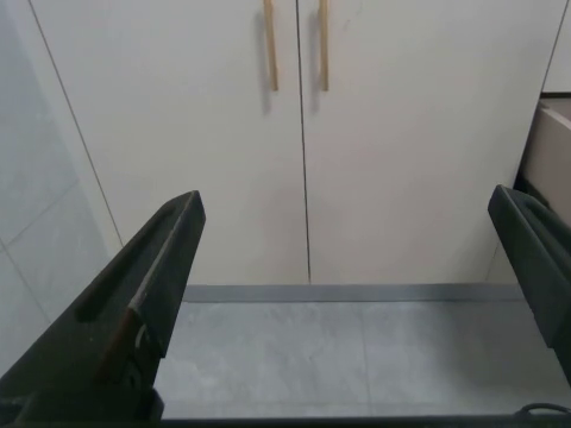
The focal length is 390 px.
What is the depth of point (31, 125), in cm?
60.3
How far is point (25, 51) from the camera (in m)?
0.589
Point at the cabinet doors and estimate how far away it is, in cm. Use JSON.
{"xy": [296, 131], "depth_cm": 67.7}
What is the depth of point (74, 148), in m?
0.682
